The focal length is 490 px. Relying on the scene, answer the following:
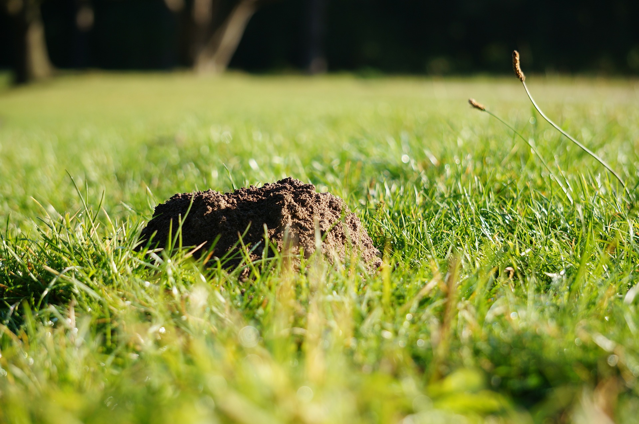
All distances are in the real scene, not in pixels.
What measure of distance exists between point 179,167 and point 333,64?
2414 centimetres

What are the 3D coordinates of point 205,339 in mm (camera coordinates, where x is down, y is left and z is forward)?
(335, 300, 1290)

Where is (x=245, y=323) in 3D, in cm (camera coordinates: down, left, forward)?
(32, 21, 139)

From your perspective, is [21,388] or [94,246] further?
[94,246]

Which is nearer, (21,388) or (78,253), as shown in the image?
(21,388)

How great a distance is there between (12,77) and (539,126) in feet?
76.7

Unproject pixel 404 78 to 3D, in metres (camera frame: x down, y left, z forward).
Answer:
(-4.94, -3.15, 18.14)

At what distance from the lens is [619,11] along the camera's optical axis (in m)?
22.5

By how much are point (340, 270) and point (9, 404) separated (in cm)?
95

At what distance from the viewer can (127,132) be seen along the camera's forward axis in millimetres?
6051

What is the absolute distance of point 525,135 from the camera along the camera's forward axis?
10.5ft

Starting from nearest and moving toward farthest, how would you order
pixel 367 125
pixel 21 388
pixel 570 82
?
pixel 21 388
pixel 367 125
pixel 570 82

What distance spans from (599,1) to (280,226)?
2682 cm

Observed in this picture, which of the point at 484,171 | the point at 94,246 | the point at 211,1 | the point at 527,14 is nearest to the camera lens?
the point at 94,246

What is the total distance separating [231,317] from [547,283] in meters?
1.08

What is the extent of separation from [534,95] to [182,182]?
6.96 meters

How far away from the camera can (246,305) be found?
1.53 meters

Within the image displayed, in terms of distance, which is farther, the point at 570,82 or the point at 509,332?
the point at 570,82

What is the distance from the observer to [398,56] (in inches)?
991

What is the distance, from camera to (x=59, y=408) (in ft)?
3.44

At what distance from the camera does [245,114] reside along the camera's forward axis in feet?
24.4

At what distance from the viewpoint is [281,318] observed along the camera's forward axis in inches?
46.3

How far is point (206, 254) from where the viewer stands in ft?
5.62
